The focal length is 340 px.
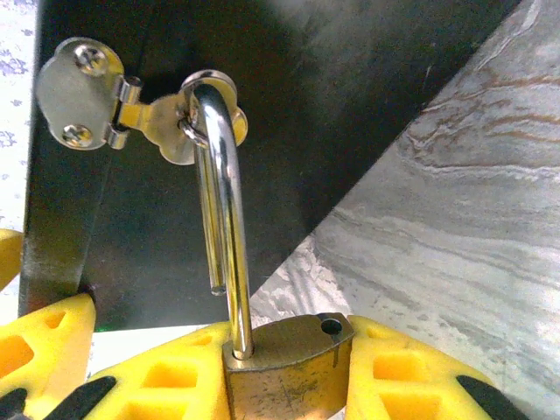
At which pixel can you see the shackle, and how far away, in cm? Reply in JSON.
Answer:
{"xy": [223, 201], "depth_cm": 6.0}

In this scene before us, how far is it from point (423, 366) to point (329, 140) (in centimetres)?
5.5

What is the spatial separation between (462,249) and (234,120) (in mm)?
60

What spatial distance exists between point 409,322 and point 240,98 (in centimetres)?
7.0

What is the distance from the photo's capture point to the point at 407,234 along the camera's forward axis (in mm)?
92

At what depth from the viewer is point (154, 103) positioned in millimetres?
62

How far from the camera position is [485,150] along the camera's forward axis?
7.8 cm

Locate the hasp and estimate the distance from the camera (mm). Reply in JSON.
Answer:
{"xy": [131, 118], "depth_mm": 62}

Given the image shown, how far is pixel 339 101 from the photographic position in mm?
79

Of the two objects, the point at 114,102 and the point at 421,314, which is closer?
the point at 114,102

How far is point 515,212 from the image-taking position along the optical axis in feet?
0.234

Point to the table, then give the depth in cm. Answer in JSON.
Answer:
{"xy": [455, 219], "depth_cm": 8.2}

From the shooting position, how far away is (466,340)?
7.6 cm

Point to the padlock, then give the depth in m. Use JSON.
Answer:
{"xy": [289, 357], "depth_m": 0.070}

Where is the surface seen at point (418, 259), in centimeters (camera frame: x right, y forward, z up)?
(3.6, 8.9, -1.3)

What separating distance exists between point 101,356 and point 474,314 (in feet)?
1.505

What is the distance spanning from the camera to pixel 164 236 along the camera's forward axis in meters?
0.097

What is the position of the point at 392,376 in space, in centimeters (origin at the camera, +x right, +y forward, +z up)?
(2.4, 7.3, -3.6)

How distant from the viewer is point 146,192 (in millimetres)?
82

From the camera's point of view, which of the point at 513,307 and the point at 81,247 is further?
the point at 81,247
